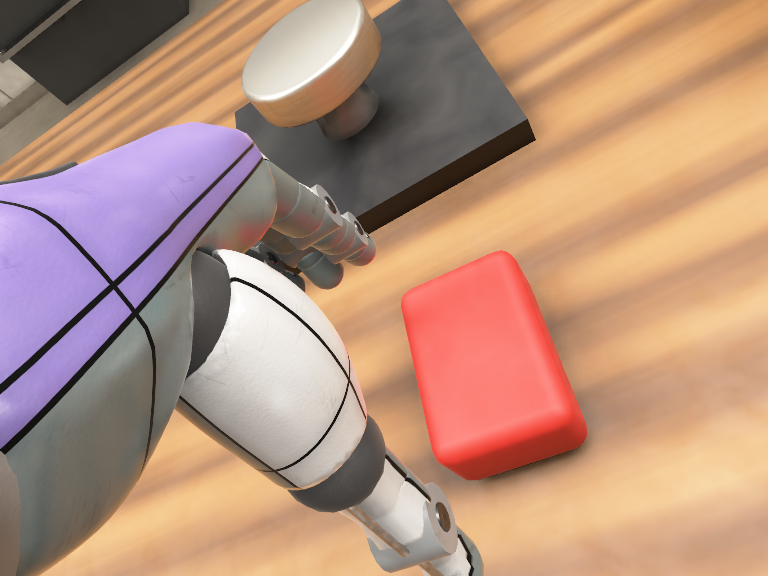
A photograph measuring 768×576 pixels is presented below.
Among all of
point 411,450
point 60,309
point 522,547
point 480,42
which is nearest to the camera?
point 60,309

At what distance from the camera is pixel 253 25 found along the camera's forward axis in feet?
2.00

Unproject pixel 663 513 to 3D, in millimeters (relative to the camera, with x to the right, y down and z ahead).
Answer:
(105, 85, 209)

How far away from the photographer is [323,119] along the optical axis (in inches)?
15.18

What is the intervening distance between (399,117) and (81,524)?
1.135 ft

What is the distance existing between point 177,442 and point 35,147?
0.61m

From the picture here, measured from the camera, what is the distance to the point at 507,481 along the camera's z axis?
24.2cm

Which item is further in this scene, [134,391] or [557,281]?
[557,281]

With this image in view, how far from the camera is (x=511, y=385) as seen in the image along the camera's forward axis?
0.22 meters

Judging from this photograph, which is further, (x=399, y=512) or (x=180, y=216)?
(x=399, y=512)

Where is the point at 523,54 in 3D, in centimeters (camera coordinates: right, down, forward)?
(9.4, -15.8, 37.4)

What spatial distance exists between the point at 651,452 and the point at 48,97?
4472mm

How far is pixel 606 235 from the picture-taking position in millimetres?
278

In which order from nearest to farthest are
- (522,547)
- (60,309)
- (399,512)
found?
(60,309)
(399,512)
(522,547)

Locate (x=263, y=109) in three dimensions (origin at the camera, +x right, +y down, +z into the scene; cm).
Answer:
(-7.7, -11.4, 35.5)

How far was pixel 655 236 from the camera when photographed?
0.870 ft

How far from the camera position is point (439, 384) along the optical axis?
0.24 meters

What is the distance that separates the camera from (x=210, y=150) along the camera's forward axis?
0.11 metres

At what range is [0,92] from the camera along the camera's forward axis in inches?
148.53

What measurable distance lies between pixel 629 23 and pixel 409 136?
150 millimetres

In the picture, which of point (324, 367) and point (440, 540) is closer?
point (324, 367)

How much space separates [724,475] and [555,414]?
0.07m

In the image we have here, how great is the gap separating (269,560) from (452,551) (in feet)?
0.60
